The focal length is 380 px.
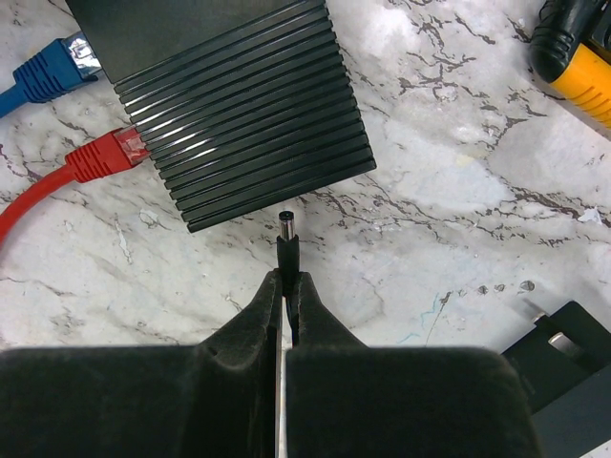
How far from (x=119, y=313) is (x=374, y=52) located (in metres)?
0.156

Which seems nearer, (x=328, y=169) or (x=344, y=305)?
(x=328, y=169)

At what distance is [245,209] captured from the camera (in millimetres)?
122

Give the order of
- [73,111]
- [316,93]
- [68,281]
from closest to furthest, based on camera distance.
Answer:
[316,93], [73,111], [68,281]

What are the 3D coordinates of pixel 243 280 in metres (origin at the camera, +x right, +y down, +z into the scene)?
(-0.028, 0.021, 0.165)

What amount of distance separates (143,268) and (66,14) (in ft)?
0.320

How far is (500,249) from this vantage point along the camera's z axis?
0.513 ft

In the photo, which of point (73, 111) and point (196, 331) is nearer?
point (73, 111)

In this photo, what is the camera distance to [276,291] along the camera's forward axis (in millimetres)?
119

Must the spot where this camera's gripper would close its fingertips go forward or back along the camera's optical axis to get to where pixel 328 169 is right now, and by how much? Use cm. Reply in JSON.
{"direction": "back", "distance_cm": 3.3}

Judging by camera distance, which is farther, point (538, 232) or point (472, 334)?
point (472, 334)

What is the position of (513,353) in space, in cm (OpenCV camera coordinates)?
(9.6, 5.7, 17.4)

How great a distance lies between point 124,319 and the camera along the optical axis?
0.577 ft

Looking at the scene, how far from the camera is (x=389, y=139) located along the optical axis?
13.8cm

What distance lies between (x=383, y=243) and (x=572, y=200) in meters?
0.076

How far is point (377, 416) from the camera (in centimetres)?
3.0

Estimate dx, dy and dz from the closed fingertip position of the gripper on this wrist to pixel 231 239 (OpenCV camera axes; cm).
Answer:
(-2.6, -1.6, 0.8)

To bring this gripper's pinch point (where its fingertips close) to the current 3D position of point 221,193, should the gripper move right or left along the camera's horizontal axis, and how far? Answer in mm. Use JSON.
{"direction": "left", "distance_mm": 22}

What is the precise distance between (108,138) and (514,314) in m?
0.181

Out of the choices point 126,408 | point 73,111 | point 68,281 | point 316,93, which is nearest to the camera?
point 126,408

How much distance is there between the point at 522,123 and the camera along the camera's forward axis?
5.30 inches

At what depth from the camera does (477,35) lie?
12.3cm

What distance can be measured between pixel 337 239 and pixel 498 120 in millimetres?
75

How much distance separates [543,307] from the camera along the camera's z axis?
0.168 metres

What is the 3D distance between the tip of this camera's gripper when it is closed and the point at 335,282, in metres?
0.024

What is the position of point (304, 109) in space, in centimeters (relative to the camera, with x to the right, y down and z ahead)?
(-0.1, -3.5, 10.8)
